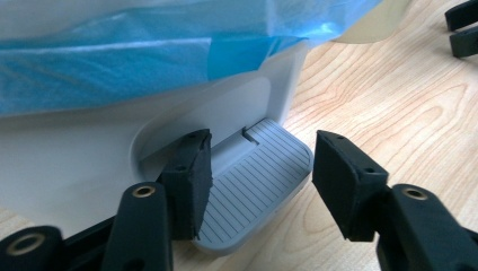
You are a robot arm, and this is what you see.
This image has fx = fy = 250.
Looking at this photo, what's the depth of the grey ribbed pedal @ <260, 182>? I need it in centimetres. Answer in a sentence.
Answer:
The distance between the lens and the grey ribbed pedal @ <260, 182> is 9cm.
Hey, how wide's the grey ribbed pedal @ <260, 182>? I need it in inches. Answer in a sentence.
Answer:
Edge to edge, the grey ribbed pedal @ <260, 182> spans 1in.
